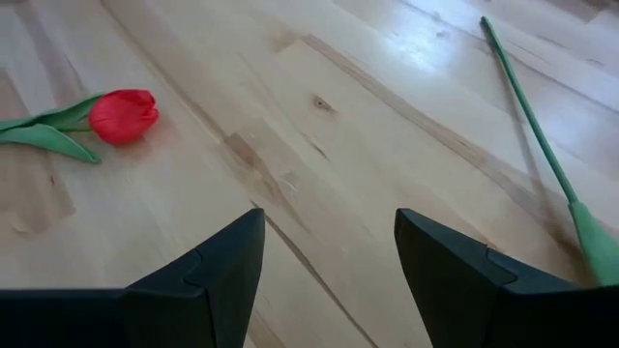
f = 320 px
If the gripper slid straight sideways into the single red flower @ [123, 114], which side of the single red flower @ [123, 114], as the camera sees it, would not take the hit, right or left?
Answer: Left.
If the gripper were lined up over the single red flower @ [123, 114] but meant to reach the loose green stem @ [527, 114], which way should it shift in the image, right or left?
Answer: Right.
